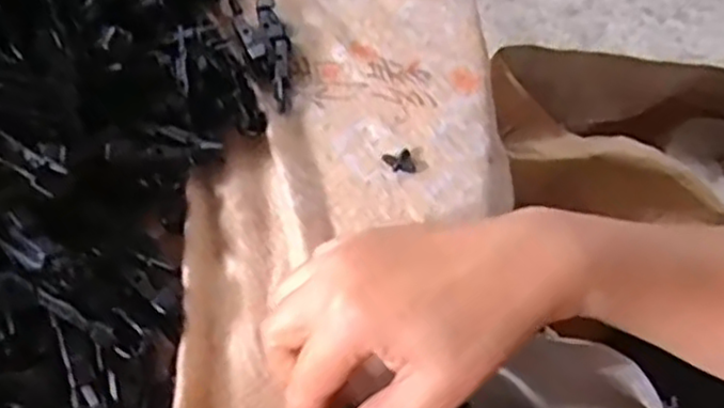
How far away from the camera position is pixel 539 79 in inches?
22.96

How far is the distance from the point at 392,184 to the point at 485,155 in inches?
2.03

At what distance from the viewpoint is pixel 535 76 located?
22.85 inches

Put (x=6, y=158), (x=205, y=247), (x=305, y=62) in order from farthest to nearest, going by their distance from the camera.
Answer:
(x=305, y=62)
(x=205, y=247)
(x=6, y=158)

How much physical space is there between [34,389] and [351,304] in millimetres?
147

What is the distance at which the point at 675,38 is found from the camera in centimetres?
126.4

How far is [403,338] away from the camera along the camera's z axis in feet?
0.870

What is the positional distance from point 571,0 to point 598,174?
845 mm

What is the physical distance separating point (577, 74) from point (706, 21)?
814 mm

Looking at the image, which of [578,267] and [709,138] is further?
[709,138]

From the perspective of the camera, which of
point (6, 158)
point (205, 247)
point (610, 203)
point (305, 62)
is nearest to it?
point (6, 158)

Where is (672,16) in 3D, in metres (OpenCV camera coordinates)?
(0.543, -0.328, 1.270)

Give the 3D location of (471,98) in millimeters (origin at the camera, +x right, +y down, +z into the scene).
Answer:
(59, -57, 392)

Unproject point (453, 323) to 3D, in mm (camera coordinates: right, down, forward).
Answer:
(33, 43, 262)

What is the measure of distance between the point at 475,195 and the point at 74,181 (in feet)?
0.632

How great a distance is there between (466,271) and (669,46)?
115.1 centimetres

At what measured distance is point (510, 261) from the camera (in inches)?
10.55

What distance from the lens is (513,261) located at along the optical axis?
10.55 inches

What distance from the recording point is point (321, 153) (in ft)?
1.261

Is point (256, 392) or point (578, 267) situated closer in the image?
point (578, 267)

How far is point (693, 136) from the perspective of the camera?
0.694m

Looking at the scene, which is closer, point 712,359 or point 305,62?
point 712,359

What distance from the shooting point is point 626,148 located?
0.545m
